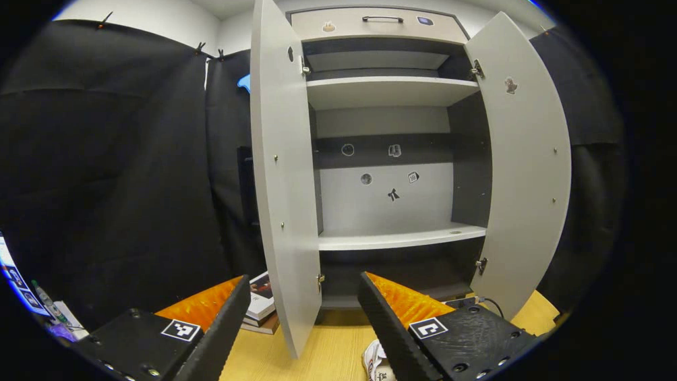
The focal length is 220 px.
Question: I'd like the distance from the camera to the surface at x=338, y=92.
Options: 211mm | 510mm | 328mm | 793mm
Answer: 510mm

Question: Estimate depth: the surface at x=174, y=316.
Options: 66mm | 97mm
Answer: 66mm

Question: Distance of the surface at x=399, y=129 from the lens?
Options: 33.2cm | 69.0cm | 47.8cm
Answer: 69.0cm

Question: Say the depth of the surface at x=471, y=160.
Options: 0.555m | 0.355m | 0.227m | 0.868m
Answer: 0.555m

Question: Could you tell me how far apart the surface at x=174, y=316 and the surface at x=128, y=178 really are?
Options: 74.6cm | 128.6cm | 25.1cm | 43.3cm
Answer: 74.6cm

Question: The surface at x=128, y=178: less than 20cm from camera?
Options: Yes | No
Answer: No

